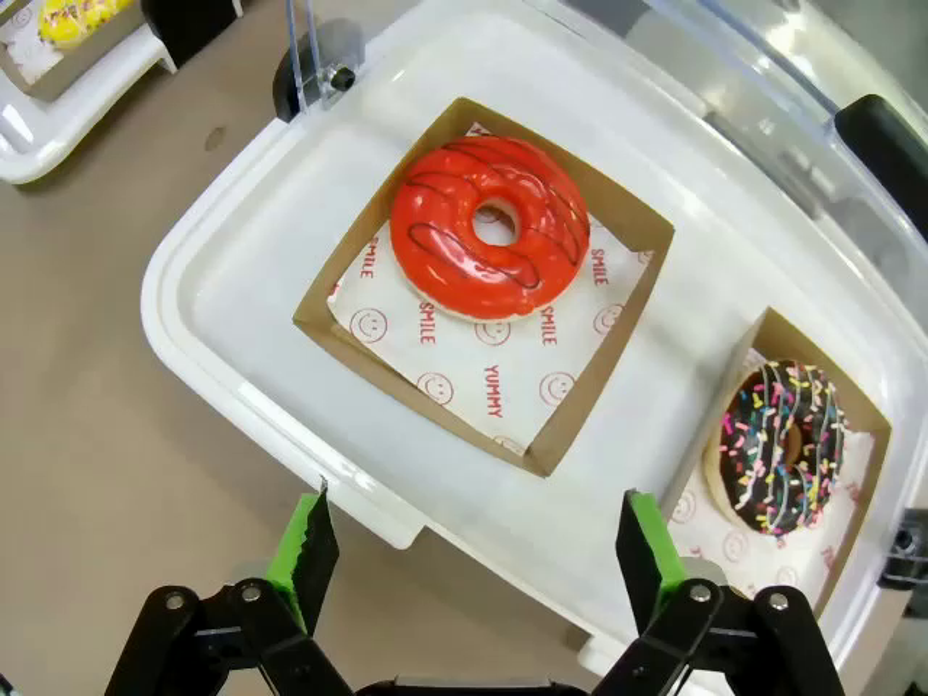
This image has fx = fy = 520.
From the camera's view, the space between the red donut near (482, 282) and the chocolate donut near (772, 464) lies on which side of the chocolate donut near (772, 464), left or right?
left

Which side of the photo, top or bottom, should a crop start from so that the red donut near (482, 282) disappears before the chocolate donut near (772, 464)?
top

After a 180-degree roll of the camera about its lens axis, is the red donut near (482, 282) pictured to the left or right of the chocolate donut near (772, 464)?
right

